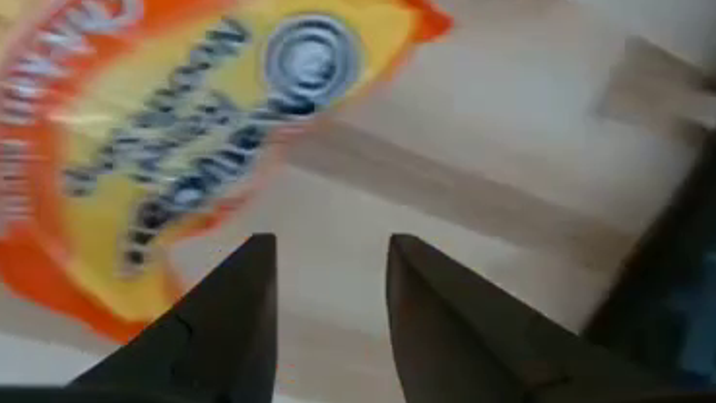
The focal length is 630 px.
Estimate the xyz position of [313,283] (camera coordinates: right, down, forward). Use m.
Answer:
(-0.016, 0.029, 0.225)

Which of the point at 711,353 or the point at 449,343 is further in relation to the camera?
the point at 711,353

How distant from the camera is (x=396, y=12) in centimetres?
15.1

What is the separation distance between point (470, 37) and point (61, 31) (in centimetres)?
12.5

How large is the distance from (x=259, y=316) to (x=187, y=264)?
0.13m

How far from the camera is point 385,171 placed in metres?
0.21

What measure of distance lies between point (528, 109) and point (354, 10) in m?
0.10

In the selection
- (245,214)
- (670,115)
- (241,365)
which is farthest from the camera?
(670,115)

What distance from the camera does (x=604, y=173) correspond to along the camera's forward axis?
24.1cm

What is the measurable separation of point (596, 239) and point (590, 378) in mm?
199

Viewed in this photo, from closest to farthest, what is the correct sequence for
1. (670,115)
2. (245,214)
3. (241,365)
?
(241,365) < (245,214) < (670,115)

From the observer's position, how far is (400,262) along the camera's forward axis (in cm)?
10.0

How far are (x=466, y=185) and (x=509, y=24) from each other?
5.6 cm

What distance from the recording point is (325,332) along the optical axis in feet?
0.78

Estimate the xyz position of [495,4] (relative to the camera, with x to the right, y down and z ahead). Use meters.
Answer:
(0.042, -0.062, 0.201)

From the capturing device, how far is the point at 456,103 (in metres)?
0.21

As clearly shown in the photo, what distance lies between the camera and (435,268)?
9.3 centimetres

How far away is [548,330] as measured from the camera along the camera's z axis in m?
0.08

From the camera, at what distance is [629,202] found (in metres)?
0.25

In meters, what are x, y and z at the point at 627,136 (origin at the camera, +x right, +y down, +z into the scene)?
(0.094, -0.024, 0.237)

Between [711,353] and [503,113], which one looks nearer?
[503,113]

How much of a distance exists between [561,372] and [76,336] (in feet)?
0.60
